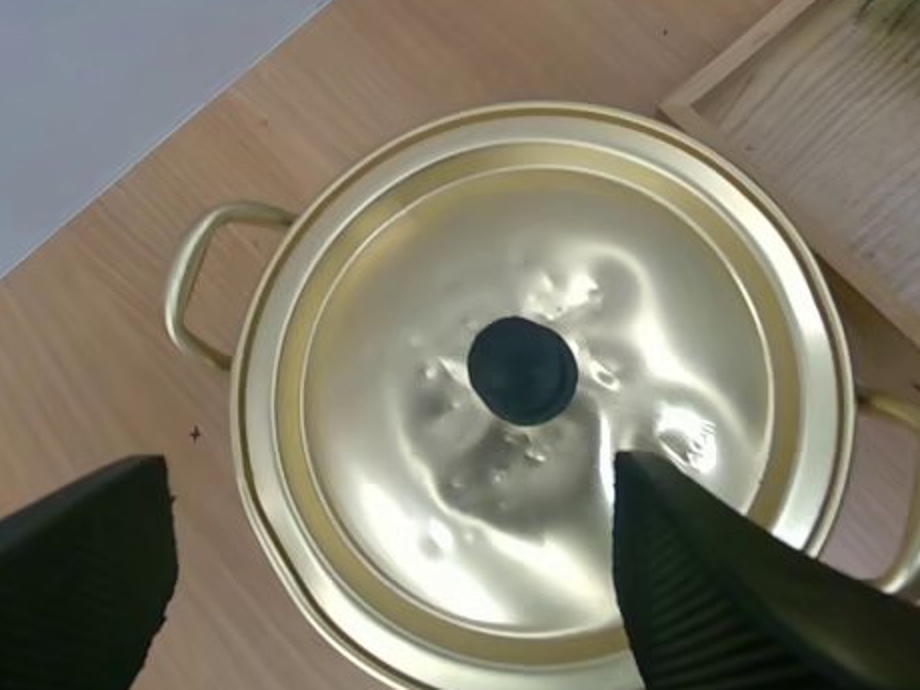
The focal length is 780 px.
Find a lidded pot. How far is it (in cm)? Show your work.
Pixel: (423, 315)
Edges: (252, 527), (830, 296)
Apparent size = sqrt((830 - 252)^2 + (527 - 296)^2) = 622 px
Physical size: about 16.9 cm
Depth = focal length * physical size / apparent size = 780 * 16.9 / 622 = 21.2 cm
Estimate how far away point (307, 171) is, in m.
0.327
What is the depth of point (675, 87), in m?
0.311
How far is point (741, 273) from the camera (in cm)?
21.5
